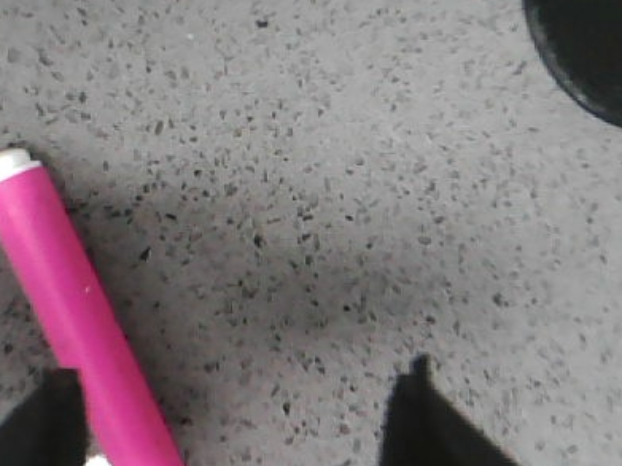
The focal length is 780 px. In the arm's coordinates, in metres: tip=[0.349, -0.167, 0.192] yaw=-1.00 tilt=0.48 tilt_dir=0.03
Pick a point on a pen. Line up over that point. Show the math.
Pen: at (91, 357)
Going straight down, the gripper lands at: (146, 349)
Offset right in the image ≈ -0.014 m
Offset up in the image ≈ 0.000 m
Image right, in the arm's axes = (cos(yaw), sin(yaw)) = (cos(-1.00), sin(-1.00)) = (0.540, -0.841)
Image up, in the arm's axes = (-sin(yaw), cos(yaw)) = (0.841, 0.540)
Move = offset right × image right + offset up × image up = -0.014 × (0.540, -0.841) + 0.000 × (0.841, 0.540) = (-0.008, 0.012) m
Target = tip + move = (0.349, -0.167) + (-0.008, 0.012) = (0.341, -0.155) m
Length of the move = √((-0.008)² + 0.012²) = 0.014 m
Lined up before moving (within 0.02 m)? 0.014 < 0.02, so yes
